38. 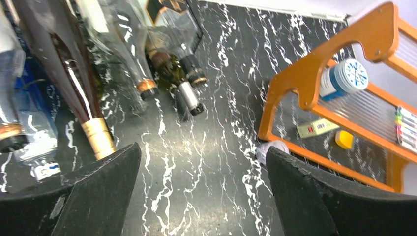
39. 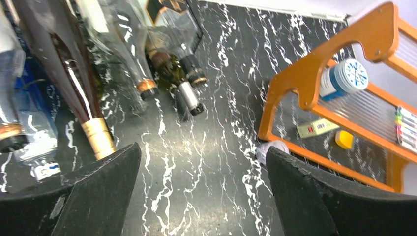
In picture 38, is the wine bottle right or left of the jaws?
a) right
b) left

b) left

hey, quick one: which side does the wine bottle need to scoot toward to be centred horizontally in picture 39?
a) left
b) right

b) right

